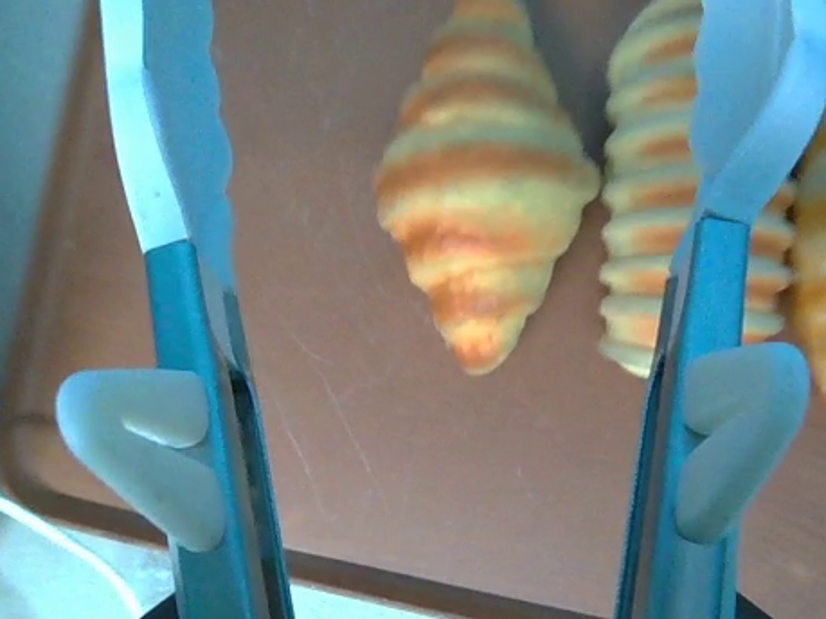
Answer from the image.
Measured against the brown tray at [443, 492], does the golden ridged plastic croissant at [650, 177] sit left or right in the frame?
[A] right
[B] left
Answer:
A
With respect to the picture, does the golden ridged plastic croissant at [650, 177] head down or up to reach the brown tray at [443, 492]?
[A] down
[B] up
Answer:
A
